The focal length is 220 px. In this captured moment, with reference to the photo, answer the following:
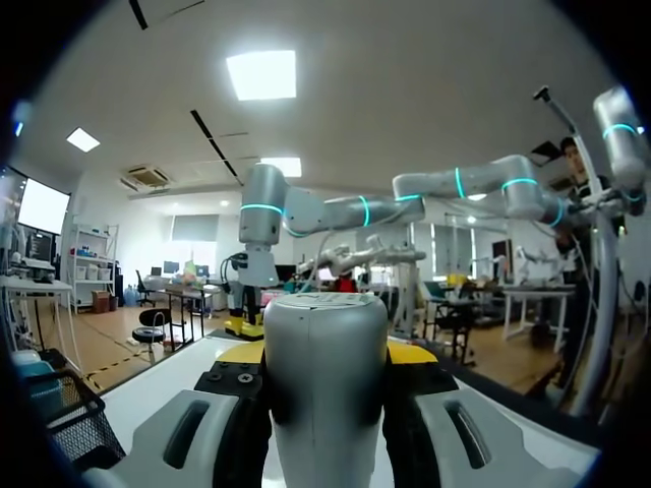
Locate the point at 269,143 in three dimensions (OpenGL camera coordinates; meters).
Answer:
(-0.821, 1.435, -2.527)

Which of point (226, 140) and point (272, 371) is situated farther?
point (226, 140)

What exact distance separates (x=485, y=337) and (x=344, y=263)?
8.727 feet

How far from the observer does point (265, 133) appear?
2301 millimetres

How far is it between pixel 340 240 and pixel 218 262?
285.0cm

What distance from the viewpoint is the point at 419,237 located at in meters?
4.622

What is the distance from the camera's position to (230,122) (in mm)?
1978

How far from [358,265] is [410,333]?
3.630 feet

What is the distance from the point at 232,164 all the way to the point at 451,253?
4.622 meters

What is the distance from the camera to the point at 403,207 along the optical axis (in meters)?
0.660

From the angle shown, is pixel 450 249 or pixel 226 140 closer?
pixel 226 140

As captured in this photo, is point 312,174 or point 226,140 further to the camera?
point 312,174

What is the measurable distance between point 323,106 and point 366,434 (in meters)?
2.412

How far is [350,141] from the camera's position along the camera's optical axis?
2525 millimetres

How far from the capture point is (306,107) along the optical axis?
1877 mm

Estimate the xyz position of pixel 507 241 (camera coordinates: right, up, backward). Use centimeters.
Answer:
(414.0, 24.1, -381.4)

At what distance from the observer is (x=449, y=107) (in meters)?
1.620

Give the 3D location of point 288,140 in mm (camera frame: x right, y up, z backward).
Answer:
(-550, 1438, -2494)

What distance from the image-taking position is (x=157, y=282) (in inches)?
148.41

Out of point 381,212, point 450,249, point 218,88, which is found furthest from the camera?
point 450,249

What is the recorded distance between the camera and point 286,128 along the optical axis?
7.339ft

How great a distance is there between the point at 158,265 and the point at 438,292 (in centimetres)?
583.3

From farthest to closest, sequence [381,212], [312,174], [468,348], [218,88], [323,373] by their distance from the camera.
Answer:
1. [312,174]
2. [468,348]
3. [218,88]
4. [381,212]
5. [323,373]
